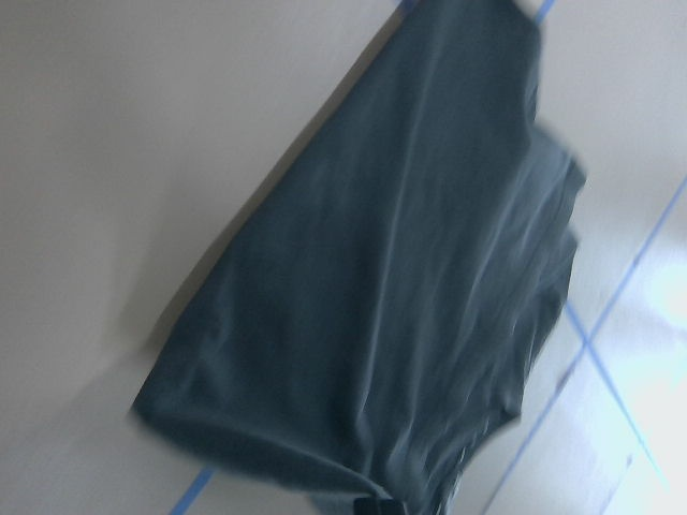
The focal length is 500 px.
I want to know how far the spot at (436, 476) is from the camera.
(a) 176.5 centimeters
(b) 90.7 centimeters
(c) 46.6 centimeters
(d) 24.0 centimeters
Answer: c
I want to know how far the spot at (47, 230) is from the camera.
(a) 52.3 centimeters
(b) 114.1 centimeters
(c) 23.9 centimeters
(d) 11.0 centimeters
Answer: c
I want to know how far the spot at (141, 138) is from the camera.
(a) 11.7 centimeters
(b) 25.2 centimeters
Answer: b
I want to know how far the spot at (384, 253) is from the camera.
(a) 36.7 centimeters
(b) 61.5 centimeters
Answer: a
